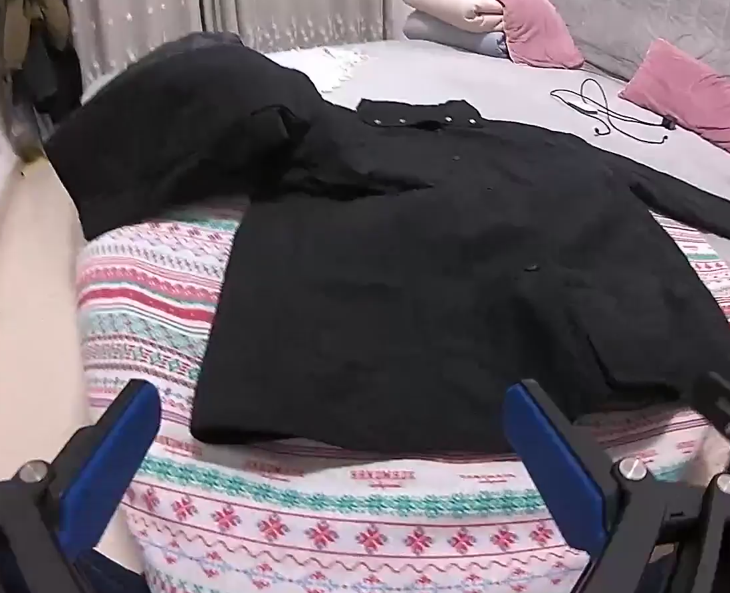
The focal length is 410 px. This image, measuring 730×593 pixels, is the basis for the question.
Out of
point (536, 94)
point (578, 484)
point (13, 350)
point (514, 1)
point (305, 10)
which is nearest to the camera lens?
point (578, 484)

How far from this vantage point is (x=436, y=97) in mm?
860

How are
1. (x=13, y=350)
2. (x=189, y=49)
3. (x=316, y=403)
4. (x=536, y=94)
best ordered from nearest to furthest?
(x=316, y=403) < (x=189, y=49) < (x=13, y=350) < (x=536, y=94)

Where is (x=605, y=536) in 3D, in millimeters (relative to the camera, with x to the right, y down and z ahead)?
(47, 47, 58)

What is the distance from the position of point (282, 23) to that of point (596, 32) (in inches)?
69.98

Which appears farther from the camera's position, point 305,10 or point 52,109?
point 305,10

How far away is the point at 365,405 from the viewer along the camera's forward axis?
0.905ft

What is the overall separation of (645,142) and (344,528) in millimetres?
1070

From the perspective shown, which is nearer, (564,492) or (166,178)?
(564,492)

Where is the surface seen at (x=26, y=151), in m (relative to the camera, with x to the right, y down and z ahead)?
(-1.791, -0.748, 1.502)

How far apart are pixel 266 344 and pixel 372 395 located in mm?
92

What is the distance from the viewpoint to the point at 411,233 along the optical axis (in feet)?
1.360

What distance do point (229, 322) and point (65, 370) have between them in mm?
750

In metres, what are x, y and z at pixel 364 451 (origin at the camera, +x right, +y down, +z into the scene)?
(0.001, 0.096, 0.241)

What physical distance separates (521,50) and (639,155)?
3.184ft

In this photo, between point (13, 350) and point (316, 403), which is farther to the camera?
point (13, 350)

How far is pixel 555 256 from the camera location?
16.07 inches

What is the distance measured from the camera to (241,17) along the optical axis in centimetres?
183.8

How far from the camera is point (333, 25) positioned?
2.214 metres

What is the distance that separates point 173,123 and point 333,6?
2.382 meters

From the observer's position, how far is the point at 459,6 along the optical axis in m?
1.336

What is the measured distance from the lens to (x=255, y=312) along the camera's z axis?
1.101 ft

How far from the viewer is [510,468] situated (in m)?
0.223
